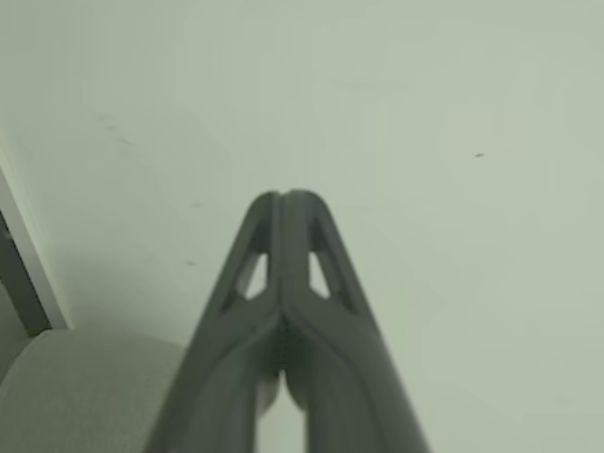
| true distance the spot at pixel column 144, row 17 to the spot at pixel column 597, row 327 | 59.9cm |
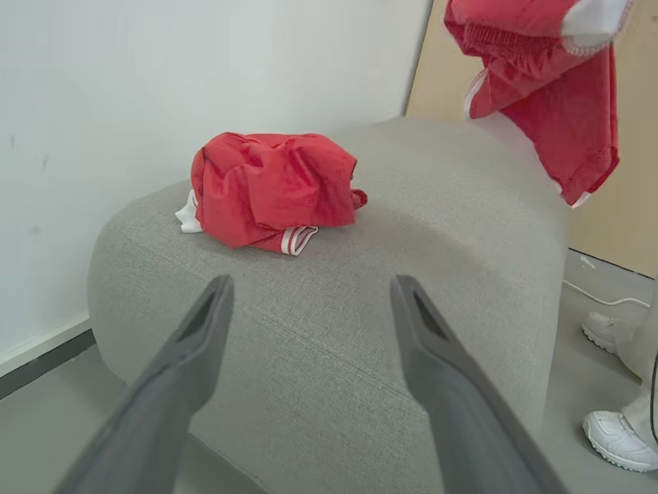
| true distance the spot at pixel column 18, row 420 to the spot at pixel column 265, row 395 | 43.9cm |
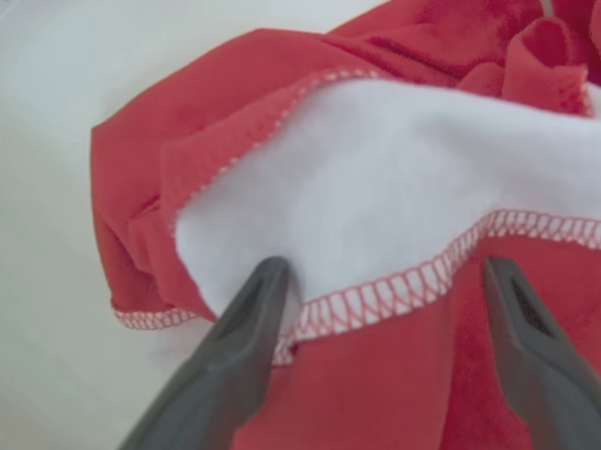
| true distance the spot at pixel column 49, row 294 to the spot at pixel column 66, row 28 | 9.5cm |
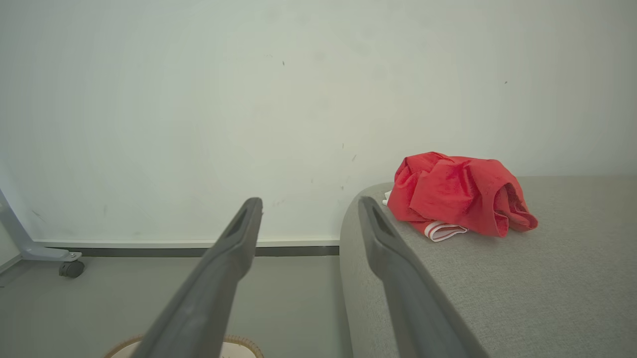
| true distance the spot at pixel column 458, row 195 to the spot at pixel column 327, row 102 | 40.5cm |
